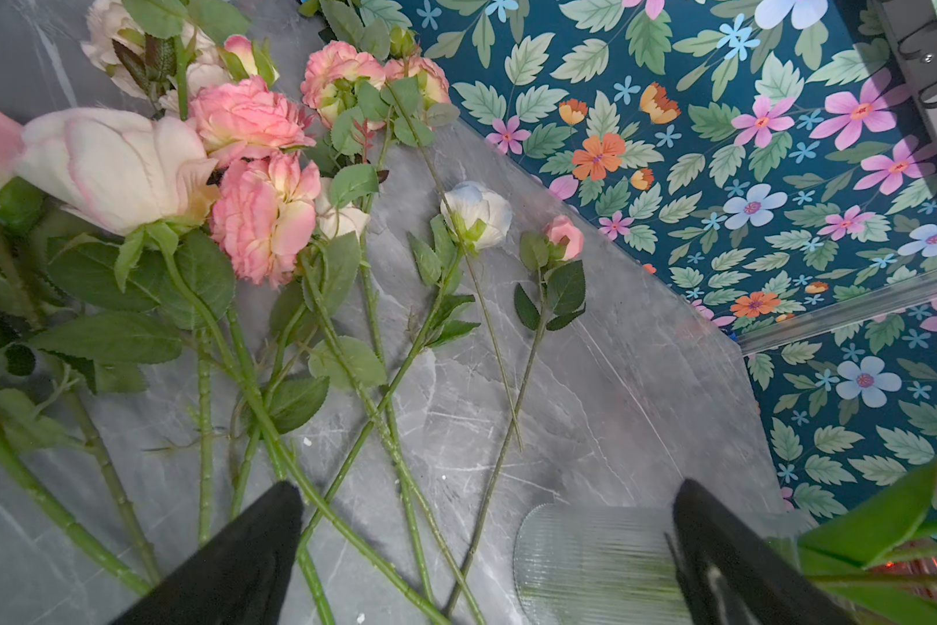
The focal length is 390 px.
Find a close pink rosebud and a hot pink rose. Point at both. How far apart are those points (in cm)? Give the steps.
Close pink rosebud: at (564, 235), depth ≈ 49.0 cm
Hot pink rose: at (340, 66), depth ≈ 33.6 cm
Offset in the image plane ≈ 25.2 cm
Depth offset = 49.0 − 33.6 = 15.4 cm
Distance = √(offset in the image plane² + depth offset²) = √(25.2² + 15.4²) = 29.5 cm
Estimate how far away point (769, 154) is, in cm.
53.9
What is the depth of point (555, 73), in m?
0.486
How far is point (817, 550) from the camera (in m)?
0.184
